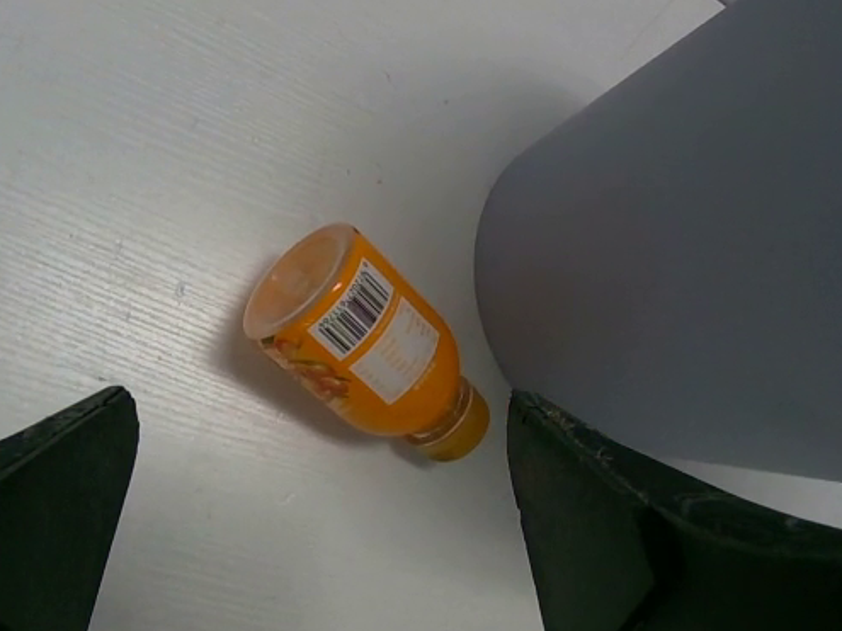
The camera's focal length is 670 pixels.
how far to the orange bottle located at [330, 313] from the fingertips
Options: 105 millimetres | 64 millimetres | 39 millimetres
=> 105 millimetres
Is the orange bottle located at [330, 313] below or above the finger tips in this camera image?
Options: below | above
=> above
